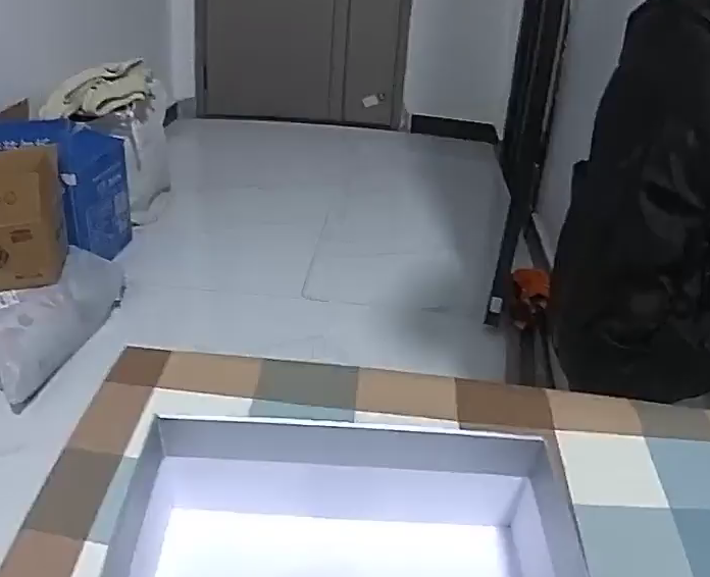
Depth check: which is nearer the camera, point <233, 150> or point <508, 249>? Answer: point <508, 249>
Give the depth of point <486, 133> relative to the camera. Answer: about 8.1 feet
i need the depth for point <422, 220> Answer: about 5.7 feet
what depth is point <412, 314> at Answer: about 4.2 feet
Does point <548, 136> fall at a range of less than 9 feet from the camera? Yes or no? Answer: yes
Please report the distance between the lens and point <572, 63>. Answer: about 4.2 feet
